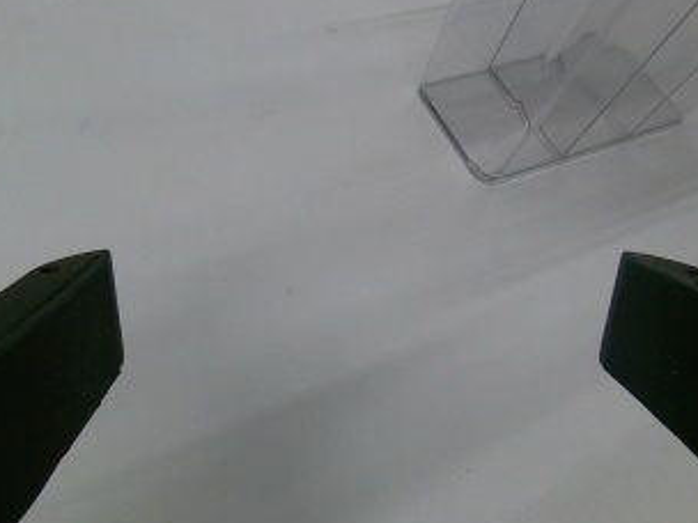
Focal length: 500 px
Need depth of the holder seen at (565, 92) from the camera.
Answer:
approx. 17.9 cm
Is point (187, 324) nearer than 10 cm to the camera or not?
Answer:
no
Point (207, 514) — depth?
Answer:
approx. 13.5 cm
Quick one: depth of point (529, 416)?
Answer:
approx. 16.7 cm
